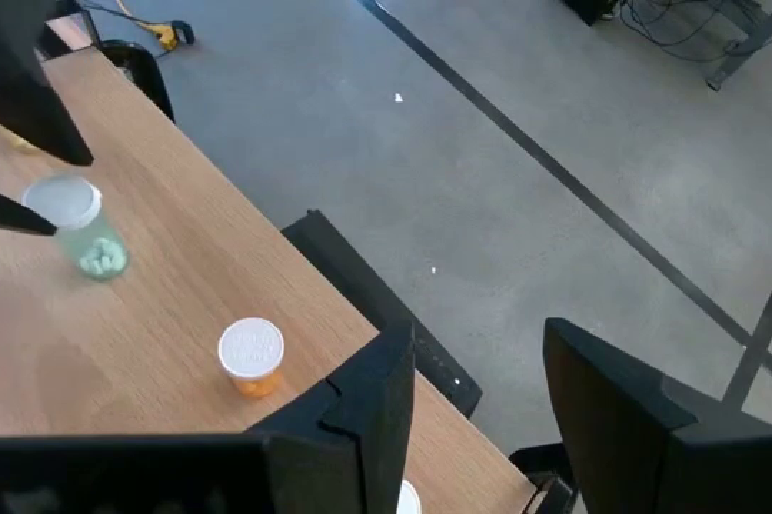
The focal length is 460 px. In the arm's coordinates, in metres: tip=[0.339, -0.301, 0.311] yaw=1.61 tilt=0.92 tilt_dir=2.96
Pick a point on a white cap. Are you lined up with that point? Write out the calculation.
White cap: at (250, 347)
Going straight down, the gripper lands at: (375, 443)
Offset right in the image ~ -0.066 m
Offset up in the image ~ 0.028 m
Image right, in the arm's axes = (cos(yaw), sin(yaw)) = (cos(1.61), sin(1.61)) = (-0.039, 0.999)
Image up, in the arm's axes = (-sin(yaw), cos(yaw)) = (-0.999, -0.039)
Move = offset right * image right + offset up * image up = -0.066 * (-0.039, 0.999) + 0.028 * (-0.999, -0.039) = (-0.025, -0.067) m
New position = tip + move = (0.339, -0.301) + (-0.025, -0.067) = (0.314, -0.368) m
Distance to move = sqrt((-0.025)**2 + (-0.067)**2) = 0.072 m
Lined up (within 0.02 m)? 0.072 >= 0.02, so no
